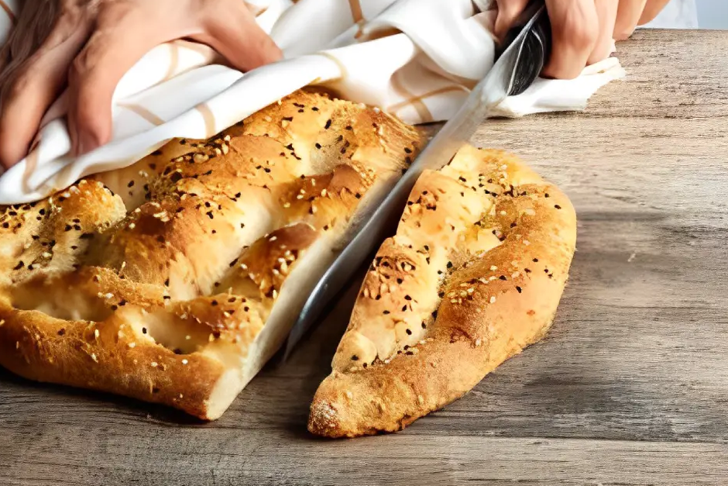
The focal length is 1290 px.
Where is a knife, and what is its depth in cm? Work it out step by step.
Position in the image: (432, 156)
Opposite edges: (282, 360), (547, 14)
Apparent size = √((547 - 282)² + (360 - 14)²) = 436 px
Physical size ≈ 20.2 cm
Depth = focal length × physical size / apparent size = 1290 × 20.2 / 436 = 59.8 cm
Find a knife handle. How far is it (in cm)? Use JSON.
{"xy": [527, 46], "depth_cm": 65.0}
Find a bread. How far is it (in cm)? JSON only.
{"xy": [177, 256], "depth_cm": 53.6}
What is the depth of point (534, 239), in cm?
55.8
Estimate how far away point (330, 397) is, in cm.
50.2
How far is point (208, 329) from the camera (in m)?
0.516
